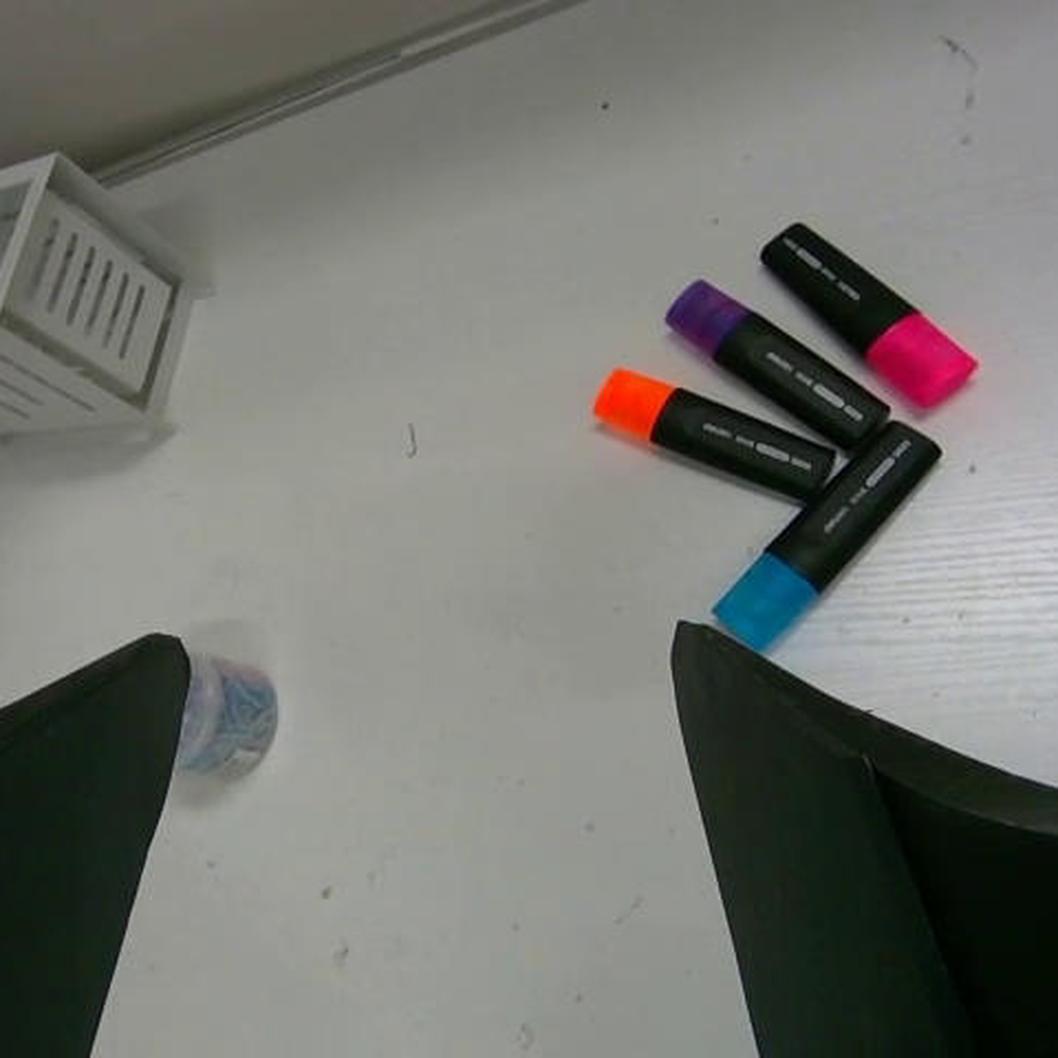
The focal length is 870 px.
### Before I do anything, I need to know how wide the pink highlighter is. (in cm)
2.4 cm

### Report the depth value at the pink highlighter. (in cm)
33.9 cm

